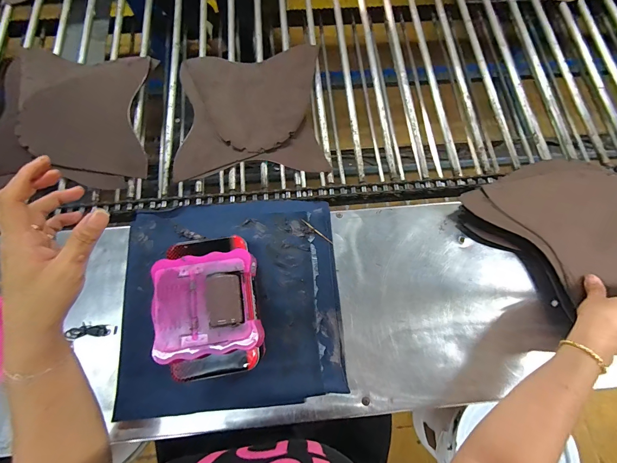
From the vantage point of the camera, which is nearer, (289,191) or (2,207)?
(2,207)

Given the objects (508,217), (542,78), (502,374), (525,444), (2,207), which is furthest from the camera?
(542,78)

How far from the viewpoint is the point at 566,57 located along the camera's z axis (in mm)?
648

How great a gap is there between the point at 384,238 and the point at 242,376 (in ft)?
0.956

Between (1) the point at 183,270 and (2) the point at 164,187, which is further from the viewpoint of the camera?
(2) the point at 164,187

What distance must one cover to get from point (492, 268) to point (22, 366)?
57.4cm

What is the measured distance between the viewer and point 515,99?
611 millimetres

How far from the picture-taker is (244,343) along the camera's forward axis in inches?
12.58

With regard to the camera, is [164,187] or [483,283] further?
[164,187]

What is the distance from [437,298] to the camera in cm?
46.0

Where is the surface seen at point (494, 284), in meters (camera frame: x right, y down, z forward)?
(0.285, 0.081, 0.468)

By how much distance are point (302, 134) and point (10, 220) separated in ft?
1.376

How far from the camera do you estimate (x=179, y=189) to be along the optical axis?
20.63 inches

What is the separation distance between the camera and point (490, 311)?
0.455 meters

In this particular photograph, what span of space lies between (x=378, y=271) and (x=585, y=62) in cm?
65.1

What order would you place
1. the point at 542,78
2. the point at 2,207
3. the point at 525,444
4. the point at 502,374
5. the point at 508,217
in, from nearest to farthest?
the point at 2,207, the point at 525,444, the point at 502,374, the point at 508,217, the point at 542,78

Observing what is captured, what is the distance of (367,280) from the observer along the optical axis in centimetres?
46.6

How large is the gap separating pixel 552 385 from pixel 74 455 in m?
0.519

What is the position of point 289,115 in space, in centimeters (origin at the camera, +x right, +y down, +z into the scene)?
(-3.5, -21.3, 55.9)

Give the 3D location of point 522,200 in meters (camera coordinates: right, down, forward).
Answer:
(0.341, -0.050, 0.484)

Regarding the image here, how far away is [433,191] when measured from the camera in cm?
53.2

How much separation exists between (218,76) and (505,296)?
623 millimetres

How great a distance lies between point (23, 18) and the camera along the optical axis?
651 millimetres
